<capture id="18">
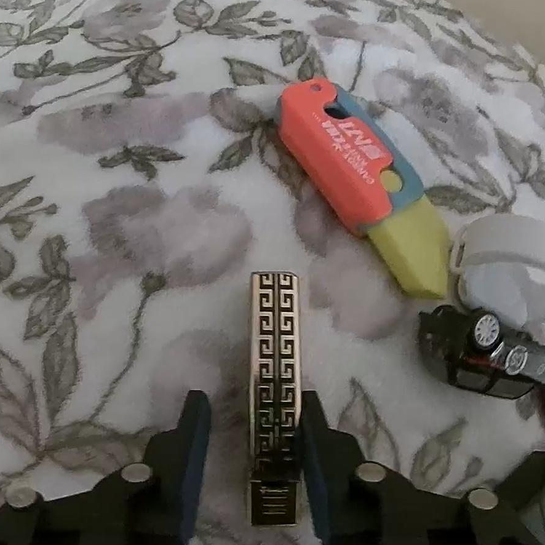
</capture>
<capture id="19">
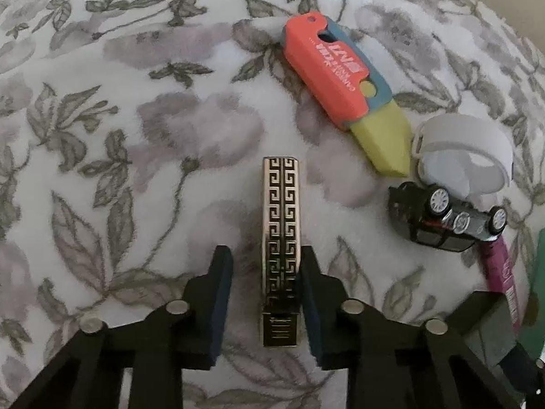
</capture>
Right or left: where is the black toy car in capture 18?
right
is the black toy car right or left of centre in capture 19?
right
